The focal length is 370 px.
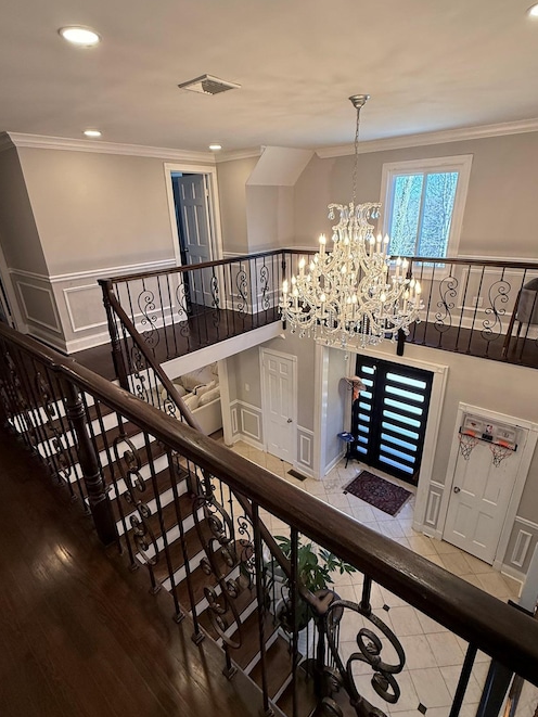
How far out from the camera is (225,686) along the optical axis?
3.98ft

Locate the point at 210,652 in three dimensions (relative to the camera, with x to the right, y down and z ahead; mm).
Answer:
(-204, 1036, 1303)

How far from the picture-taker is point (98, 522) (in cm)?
169

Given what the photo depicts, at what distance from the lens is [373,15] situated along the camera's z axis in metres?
1.54

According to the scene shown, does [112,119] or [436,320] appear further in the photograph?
[436,320]

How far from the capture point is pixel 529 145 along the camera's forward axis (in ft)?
12.6

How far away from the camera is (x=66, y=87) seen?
7.64ft

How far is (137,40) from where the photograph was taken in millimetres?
1708

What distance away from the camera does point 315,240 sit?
5847 mm

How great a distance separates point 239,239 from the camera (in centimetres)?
561

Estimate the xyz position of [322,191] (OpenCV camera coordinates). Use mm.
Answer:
(811, -2518, 5516)

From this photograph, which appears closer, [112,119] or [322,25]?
[322,25]

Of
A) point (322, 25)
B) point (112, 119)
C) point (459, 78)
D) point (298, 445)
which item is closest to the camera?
point (322, 25)

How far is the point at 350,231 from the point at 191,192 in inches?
148

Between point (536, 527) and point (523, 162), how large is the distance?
4.02 metres

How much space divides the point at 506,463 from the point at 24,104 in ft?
18.4

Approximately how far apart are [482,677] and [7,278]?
279 inches

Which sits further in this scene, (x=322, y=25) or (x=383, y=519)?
(x=383, y=519)

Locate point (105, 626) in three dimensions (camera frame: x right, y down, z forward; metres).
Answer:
(-0.61, 1.00, 1.38)

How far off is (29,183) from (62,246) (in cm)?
67

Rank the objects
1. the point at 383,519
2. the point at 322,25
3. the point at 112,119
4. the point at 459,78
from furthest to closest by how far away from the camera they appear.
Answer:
the point at 383,519 → the point at 112,119 → the point at 459,78 → the point at 322,25

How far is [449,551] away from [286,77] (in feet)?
17.7

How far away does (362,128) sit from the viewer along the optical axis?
152 inches
